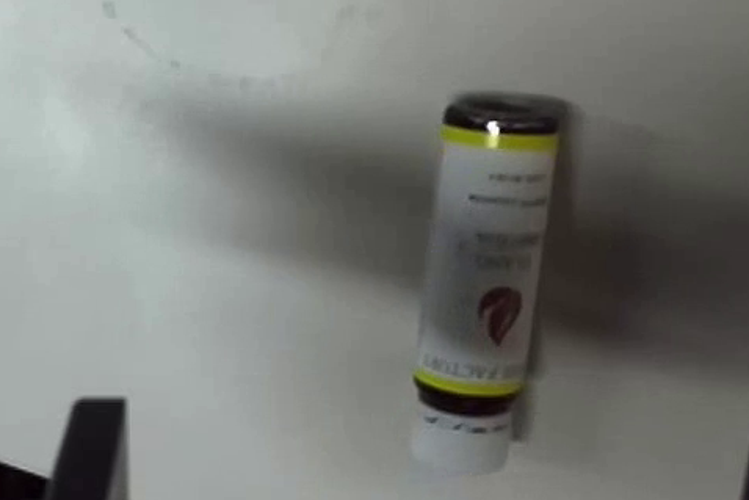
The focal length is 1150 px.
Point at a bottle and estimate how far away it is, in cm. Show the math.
Pixel: (489, 248)
Endpoints: (424, 276), (542, 289)
Size in the image = √((542 − 424)² + (289 − 276)²) = 119 px
True size ≈ 2.5 cm
Distance = focal length × true size ÷ size in the image = 1150 × 2.5 ÷ 119 = 24.2 cm
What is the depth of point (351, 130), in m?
0.26
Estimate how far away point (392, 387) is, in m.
0.27
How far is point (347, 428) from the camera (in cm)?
27.6
